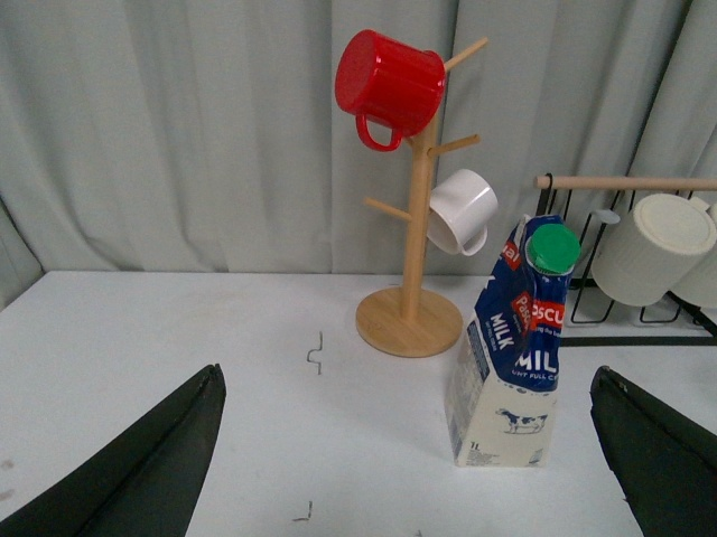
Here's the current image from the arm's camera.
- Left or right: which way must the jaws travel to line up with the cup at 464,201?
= right
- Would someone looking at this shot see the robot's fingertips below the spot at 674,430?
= no
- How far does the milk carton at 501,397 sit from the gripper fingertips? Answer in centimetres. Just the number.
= 23.9
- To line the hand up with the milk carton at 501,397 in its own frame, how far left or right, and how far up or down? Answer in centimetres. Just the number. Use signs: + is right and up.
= (9.2, -16.1)
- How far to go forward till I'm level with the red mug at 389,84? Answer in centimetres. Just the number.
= 29.5
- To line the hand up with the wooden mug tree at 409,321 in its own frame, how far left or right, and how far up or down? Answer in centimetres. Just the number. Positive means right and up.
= (5.1, -23.6)
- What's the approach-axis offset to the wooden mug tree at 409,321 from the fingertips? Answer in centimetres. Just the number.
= 34.4
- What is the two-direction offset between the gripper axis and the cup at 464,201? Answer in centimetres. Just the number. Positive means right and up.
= (10.1, -9.5)
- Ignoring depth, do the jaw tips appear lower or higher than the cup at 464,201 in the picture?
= lower
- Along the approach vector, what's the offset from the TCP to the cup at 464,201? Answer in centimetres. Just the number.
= 35.8
